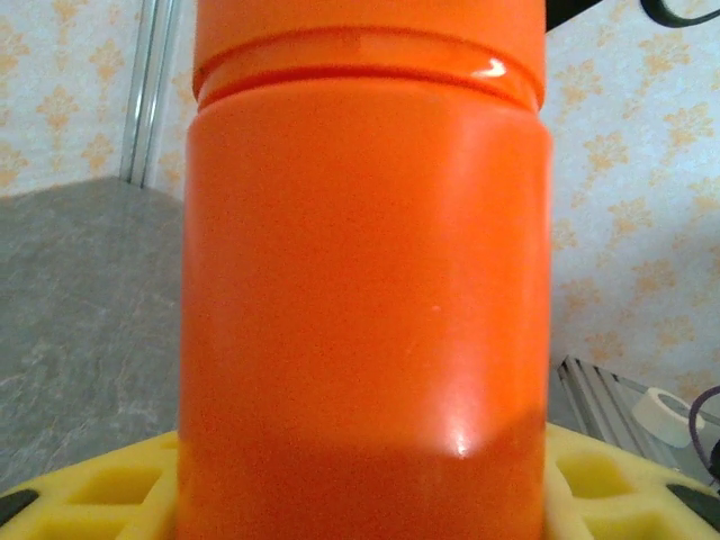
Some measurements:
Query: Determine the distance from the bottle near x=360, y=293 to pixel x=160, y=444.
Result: 5.0 centimetres
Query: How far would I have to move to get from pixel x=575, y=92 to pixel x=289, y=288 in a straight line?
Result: 61.7 centimetres
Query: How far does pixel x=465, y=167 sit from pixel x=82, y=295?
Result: 44.0 centimetres
